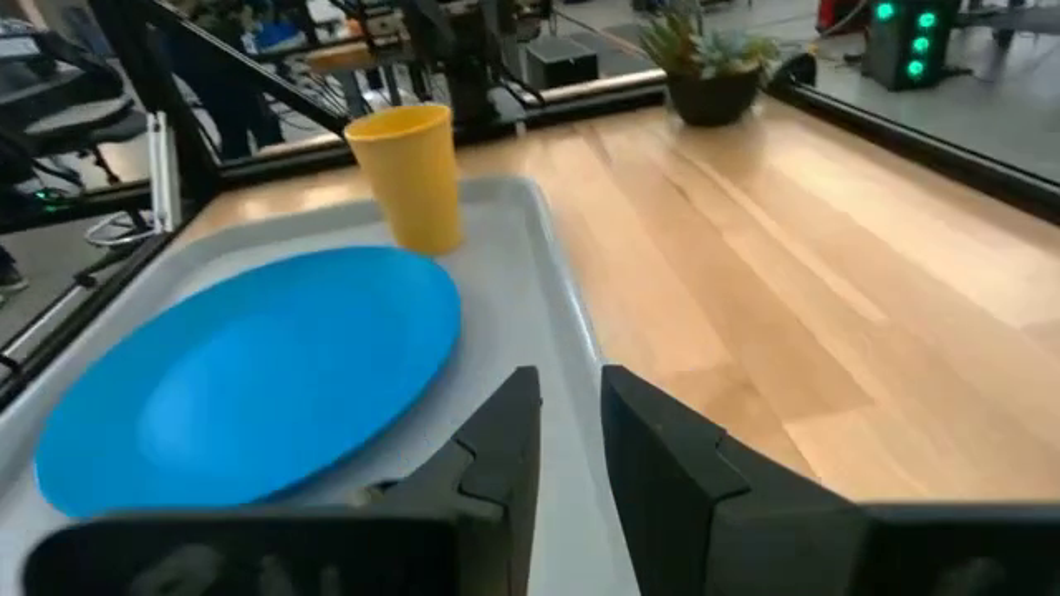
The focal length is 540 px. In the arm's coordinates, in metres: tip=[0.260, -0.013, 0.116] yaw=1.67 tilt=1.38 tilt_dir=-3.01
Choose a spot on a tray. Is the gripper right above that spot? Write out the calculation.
Tray: pixel (524, 312)
Spot straight below the gripper: below the picture
Gap right in the picture ≈ -0.038 m
Gap up in the picture ≈ 0.241 m
Picture right, in the arm's axes = (cos(yaw), sin(yaw)) = (cos(1.67), sin(1.67)) = (-0.099, 0.995)
Picture up, in the arm's axes = (-sin(yaw), cos(yaw)) = (-0.995, -0.099)
Move = gap right × picture right + gap up × picture up = -0.038 × (-0.099, 0.995) + 0.241 × (-0.995, -0.099) = (-0.236, -0.062) m
Target = tip + move = (0.260, -0.013) + (-0.236, -0.062) = (0.024, -0.075) m
Length of the move = √((-0.236)² + (-0.062)²) = 0.244 m
Lined up (within 0.02 m)? 0.244 ≥ 0.02, so no
